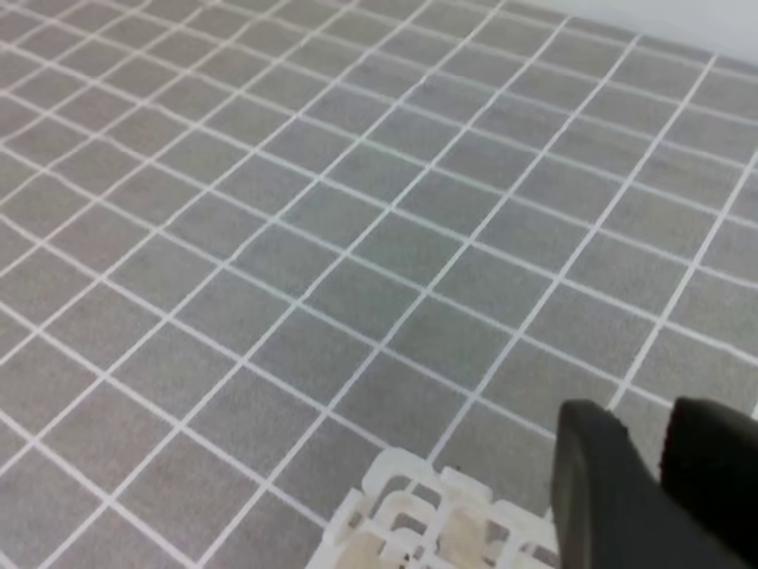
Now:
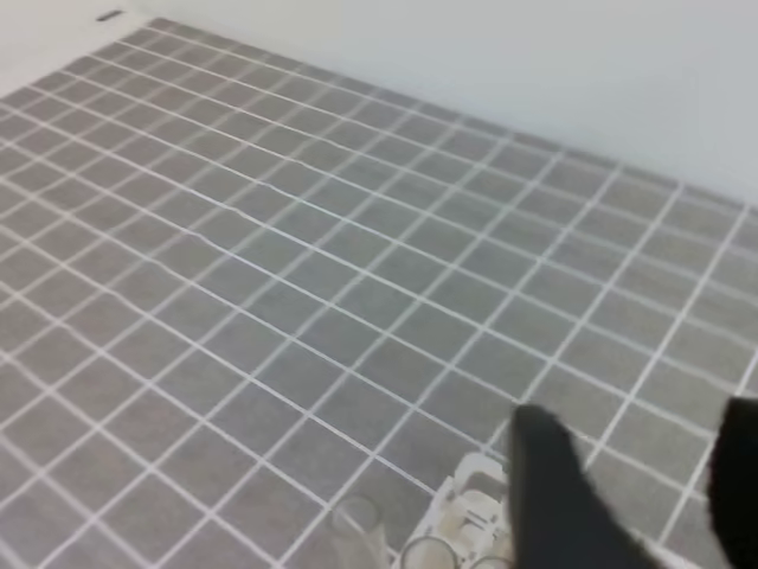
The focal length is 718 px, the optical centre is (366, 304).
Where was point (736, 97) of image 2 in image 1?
out of view
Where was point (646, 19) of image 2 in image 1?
out of view
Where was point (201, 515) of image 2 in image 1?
out of view
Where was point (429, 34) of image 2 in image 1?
out of view
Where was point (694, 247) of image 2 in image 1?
out of view
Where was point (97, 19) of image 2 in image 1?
out of view
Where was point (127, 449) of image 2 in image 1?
out of view
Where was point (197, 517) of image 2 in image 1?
out of view
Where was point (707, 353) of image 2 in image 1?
out of view
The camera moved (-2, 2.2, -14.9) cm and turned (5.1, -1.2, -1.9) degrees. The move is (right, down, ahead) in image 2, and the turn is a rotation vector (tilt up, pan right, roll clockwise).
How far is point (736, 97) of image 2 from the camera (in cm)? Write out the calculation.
In image 1: out of view, so can't triangulate
Estimated depth ≈ 53.6 cm
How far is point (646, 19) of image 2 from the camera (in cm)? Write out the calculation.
In image 1: out of view, so can't triangulate
Estimated depth ≈ 54.1 cm
